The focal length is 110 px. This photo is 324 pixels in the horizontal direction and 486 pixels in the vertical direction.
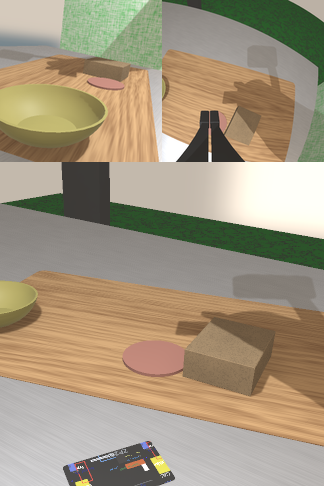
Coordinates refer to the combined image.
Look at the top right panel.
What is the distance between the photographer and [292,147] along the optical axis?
0.378 meters

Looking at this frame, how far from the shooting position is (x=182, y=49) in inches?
17.57

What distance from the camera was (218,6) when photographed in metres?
2.129

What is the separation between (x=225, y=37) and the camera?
52.8 centimetres

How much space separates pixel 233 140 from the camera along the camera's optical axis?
0.346 metres

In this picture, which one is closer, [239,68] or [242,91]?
[242,91]

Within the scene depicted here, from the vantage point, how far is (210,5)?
6.958 ft

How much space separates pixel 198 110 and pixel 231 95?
0.421ft

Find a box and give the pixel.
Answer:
(243, 125)

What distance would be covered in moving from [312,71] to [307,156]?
437 millimetres

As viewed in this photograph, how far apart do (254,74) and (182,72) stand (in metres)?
0.291

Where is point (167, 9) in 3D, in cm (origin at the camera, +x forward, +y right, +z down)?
(56.4, -50.5, -51.6)

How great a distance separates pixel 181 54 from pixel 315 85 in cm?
68.3

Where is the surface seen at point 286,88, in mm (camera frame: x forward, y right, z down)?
(478, 190, 33)

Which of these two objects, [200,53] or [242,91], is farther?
[200,53]

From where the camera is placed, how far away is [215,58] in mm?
463

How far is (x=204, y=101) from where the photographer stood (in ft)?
1.238
